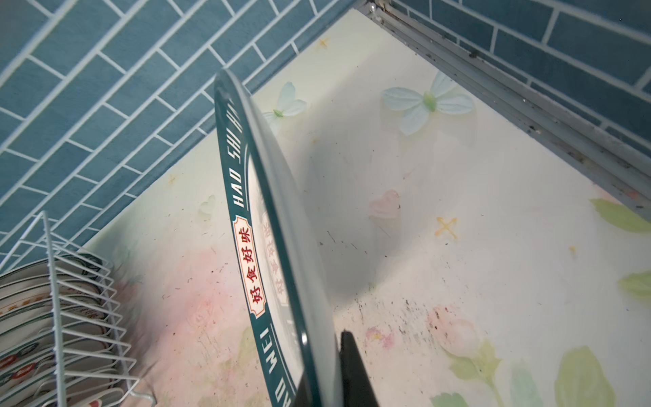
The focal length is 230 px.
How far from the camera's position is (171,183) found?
452 mm

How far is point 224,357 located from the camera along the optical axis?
28.4 cm

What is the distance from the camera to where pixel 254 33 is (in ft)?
1.33

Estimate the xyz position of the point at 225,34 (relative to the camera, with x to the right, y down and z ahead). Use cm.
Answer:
(-17.8, -28.5, 38.9)

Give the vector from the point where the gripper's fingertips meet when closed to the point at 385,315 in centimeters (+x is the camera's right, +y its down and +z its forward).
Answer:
(5.5, 4.6, 13.7)

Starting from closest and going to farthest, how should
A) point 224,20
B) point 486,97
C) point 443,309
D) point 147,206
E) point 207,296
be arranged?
1. point 443,309
2. point 486,97
3. point 207,296
4. point 224,20
5. point 147,206

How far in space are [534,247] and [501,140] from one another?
10.9 centimetres

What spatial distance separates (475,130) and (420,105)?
73mm

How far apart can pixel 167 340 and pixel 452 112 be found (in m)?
0.48

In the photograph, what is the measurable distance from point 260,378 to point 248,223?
183 mm

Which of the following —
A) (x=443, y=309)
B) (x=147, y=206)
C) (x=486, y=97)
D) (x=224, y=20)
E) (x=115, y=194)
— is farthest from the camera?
(x=115, y=194)

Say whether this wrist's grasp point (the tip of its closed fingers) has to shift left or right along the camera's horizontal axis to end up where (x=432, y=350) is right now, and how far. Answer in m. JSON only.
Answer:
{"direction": "right", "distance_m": 0.093}

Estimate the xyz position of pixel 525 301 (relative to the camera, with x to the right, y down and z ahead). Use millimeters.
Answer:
(165, 70, 195)

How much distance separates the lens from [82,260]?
0.38 m

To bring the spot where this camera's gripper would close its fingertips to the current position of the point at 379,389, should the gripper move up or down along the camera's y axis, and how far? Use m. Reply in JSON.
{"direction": "down", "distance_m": 0.103}

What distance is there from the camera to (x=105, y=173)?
0.46 m

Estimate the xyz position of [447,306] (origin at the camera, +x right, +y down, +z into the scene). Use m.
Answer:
(0.109, 0.081, 0.214)

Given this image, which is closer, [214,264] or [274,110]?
[214,264]

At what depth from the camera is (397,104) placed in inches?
12.20

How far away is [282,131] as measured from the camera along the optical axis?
0.38 m

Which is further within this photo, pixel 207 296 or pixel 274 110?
pixel 274 110

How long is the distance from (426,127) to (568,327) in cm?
22.1

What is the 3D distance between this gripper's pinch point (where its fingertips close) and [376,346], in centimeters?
15.6

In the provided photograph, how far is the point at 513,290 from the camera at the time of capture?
20.0 centimetres

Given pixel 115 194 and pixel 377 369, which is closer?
pixel 377 369

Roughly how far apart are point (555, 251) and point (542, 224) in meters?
0.02

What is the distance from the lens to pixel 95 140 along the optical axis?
1.340 feet
